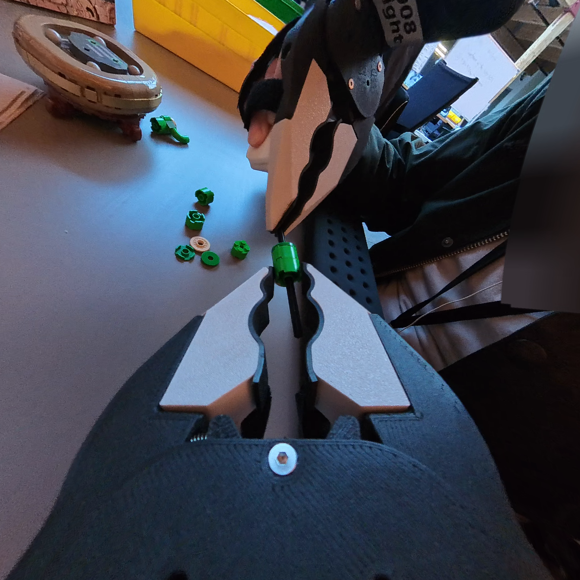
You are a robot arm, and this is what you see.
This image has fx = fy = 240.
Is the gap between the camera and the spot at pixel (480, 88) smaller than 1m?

No

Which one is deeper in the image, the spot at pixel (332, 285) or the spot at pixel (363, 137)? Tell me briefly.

The spot at pixel (363, 137) is deeper.

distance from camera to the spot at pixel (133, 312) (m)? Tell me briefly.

Roughly 0.164m.

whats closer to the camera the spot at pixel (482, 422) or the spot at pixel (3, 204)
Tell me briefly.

The spot at pixel (3, 204), it seems.

